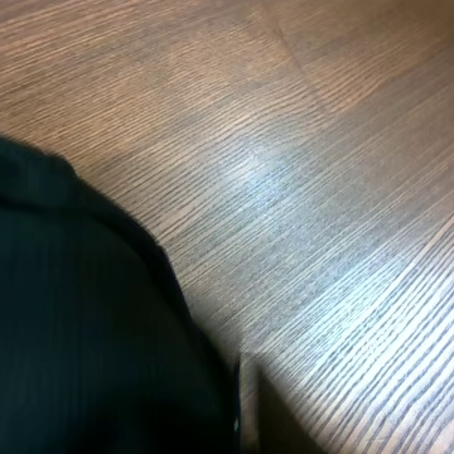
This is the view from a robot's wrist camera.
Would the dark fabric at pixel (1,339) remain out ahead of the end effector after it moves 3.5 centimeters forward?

Yes

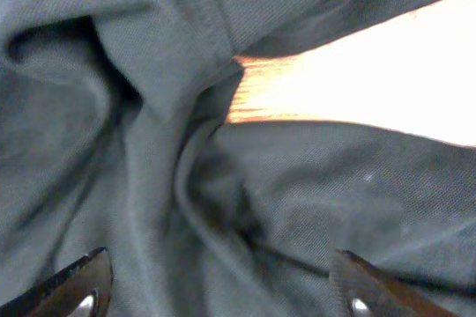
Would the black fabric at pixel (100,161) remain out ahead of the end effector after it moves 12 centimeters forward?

No

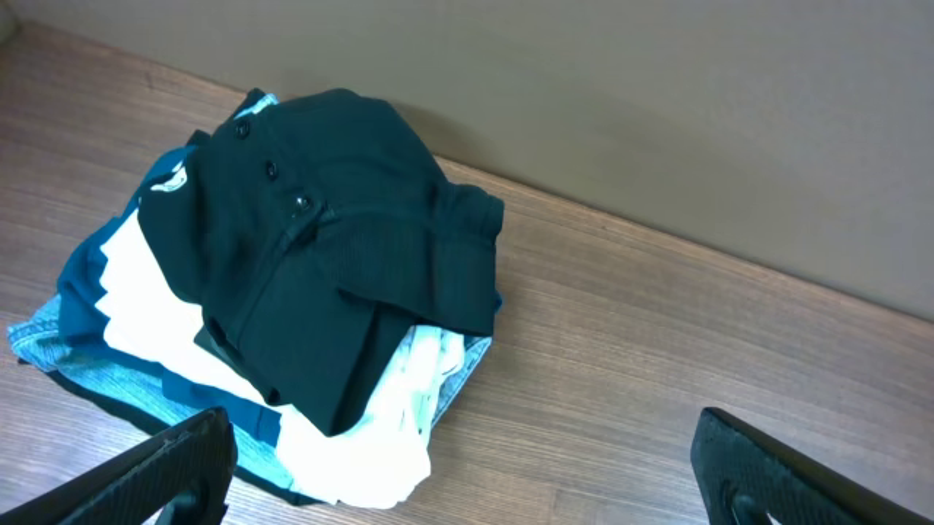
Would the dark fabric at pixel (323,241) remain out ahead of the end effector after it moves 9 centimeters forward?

Yes

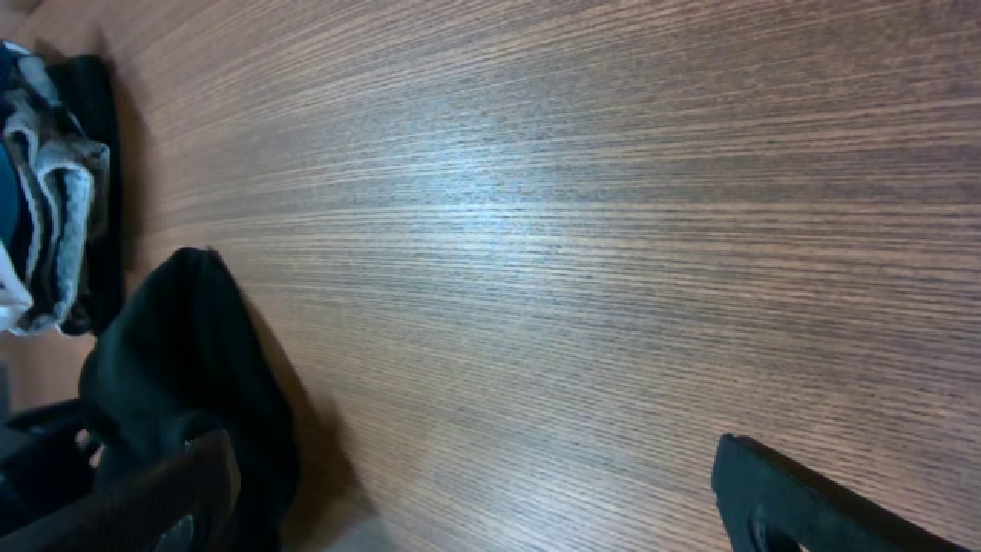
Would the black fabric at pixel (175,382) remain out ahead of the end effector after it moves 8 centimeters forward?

Yes

